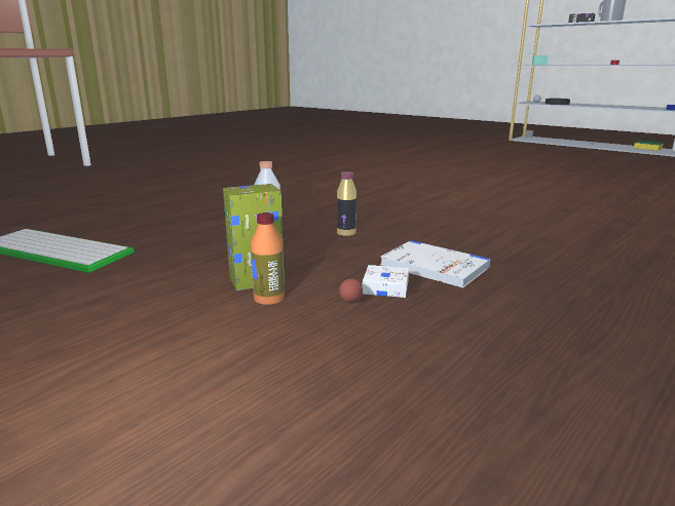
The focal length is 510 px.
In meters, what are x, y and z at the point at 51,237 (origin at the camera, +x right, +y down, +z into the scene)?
(-0.689, -0.038, 1.200)

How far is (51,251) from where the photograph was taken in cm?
111.2

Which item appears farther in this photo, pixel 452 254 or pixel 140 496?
pixel 452 254

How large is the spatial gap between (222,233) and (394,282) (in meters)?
0.537

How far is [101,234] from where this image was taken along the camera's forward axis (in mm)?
1275

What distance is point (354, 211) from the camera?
1.266 m

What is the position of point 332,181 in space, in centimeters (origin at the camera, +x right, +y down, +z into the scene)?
(-2.0, -26.2, 184.4)

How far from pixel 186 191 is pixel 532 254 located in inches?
43.77

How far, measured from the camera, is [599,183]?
1818mm

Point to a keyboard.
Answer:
(57, 249)

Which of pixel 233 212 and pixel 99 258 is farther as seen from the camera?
pixel 99 258

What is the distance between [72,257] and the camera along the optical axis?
3.548 feet

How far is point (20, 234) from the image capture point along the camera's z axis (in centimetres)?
122.3

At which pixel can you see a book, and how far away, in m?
[437,263], 1.053 m

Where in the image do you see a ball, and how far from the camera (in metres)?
[350,290], 0.901 metres

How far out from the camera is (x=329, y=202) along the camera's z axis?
156.7 cm

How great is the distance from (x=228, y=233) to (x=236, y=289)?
10.9 centimetres

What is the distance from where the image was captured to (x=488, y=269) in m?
1.076

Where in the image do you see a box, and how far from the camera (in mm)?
(385, 281), 947 mm

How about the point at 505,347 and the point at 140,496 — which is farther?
the point at 505,347

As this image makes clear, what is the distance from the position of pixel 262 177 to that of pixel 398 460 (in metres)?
0.802
